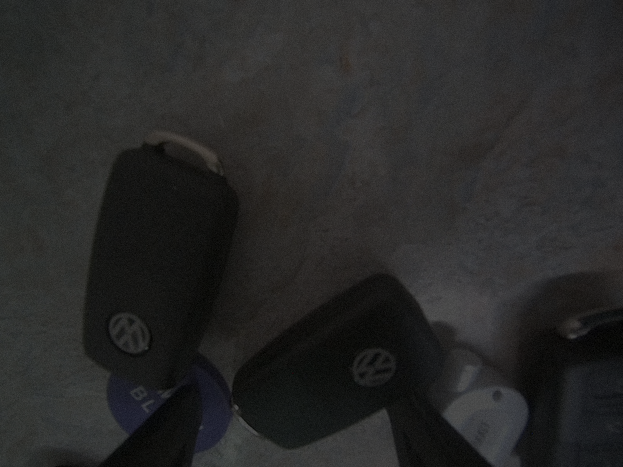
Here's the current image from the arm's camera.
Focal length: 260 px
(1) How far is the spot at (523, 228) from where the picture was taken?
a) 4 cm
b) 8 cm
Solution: b) 8 cm
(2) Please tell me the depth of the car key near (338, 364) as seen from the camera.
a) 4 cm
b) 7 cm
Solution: b) 7 cm
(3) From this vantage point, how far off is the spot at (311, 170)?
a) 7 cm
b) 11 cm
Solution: a) 7 cm
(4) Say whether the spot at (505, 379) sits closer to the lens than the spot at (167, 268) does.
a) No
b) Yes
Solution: a) No
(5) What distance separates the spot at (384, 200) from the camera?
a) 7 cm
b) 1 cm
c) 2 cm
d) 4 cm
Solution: a) 7 cm
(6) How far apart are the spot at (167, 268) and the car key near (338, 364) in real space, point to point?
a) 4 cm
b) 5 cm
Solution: b) 5 cm
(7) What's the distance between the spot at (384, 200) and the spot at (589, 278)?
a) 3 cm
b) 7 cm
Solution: b) 7 cm
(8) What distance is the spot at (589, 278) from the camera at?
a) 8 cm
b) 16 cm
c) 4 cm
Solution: a) 8 cm
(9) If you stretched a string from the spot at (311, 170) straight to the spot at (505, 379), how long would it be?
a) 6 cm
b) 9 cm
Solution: b) 9 cm
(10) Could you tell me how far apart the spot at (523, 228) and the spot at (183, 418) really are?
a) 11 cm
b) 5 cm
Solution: a) 11 cm
